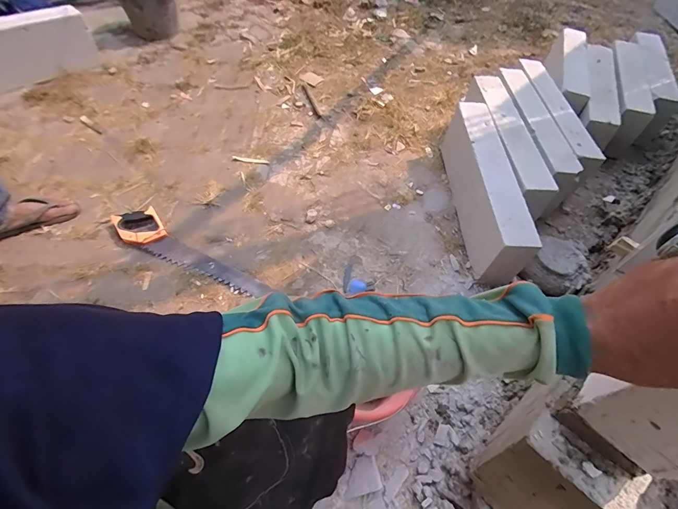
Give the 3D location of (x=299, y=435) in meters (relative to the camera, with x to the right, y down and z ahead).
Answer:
(-0.047, 0.215, 0.419)

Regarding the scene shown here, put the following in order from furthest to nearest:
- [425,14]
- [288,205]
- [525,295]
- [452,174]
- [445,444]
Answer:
[425,14]
[452,174]
[288,205]
[445,444]
[525,295]

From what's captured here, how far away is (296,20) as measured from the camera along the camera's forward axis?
1973 millimetres

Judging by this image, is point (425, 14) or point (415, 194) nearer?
point (415, 194)

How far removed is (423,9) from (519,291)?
250.2cm

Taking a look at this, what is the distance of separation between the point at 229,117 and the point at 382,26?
1256mm

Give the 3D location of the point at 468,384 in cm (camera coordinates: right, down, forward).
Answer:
(30.7, 30.8, 83.6)

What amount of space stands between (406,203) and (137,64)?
1.215 meters

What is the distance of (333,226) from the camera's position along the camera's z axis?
108.6 centimetres

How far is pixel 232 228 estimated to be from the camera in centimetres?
101.6

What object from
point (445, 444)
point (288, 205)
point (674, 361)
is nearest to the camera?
point (674, 361)

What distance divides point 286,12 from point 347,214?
5.213 feet

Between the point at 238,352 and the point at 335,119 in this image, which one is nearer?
the point at 238,352

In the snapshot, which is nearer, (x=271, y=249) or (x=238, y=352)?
(x=238, y=352)

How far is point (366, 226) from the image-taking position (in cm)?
110.7

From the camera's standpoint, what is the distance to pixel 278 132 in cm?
135.0

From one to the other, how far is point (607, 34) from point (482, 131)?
1626 millimetres

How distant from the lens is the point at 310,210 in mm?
1109

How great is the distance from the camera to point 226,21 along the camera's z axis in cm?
184.5

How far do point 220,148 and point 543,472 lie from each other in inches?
47.70

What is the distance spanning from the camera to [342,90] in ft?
5.152

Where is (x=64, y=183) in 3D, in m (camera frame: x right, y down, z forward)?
(-0.791, -0.204, 1.017)

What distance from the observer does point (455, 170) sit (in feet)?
3.930
